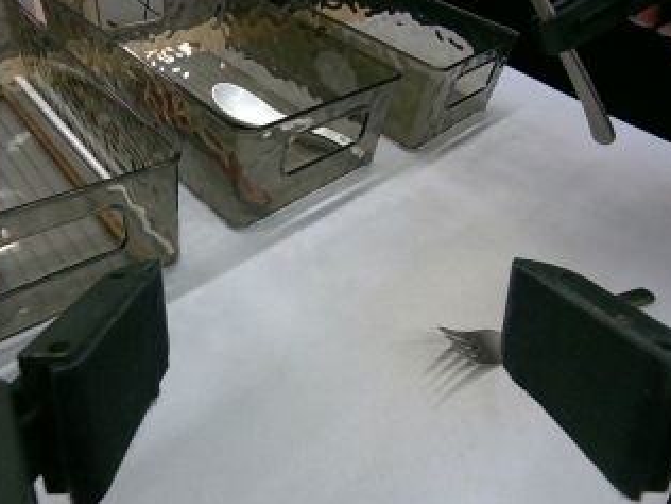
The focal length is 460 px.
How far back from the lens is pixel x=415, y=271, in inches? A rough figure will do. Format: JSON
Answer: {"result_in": 12}
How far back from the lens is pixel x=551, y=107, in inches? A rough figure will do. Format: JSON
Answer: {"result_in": 21}
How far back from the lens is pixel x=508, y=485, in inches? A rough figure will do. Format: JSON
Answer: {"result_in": 9}
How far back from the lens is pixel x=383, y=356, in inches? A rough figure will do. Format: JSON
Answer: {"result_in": 10}
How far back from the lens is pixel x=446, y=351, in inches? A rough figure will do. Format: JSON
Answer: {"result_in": 11}
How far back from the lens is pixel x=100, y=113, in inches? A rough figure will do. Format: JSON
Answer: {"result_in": 11}
